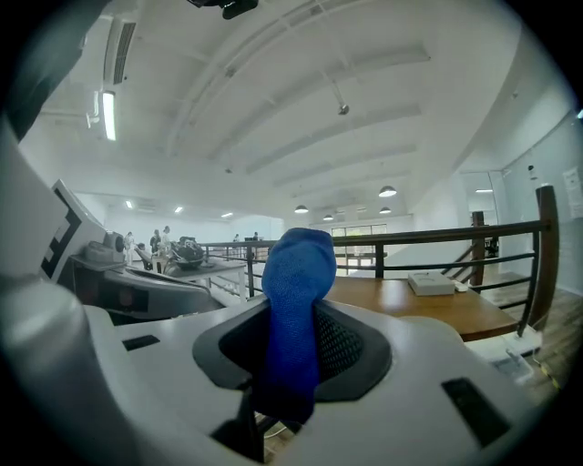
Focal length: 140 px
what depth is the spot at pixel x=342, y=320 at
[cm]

7.2 centimeters.

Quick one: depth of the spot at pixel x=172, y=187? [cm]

286.4 centimeters.

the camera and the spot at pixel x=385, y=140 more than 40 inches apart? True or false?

True.

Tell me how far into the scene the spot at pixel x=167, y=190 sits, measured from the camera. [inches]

109.7 inches.

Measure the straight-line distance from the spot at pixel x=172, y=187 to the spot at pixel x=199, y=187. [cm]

72.5 centimeters.

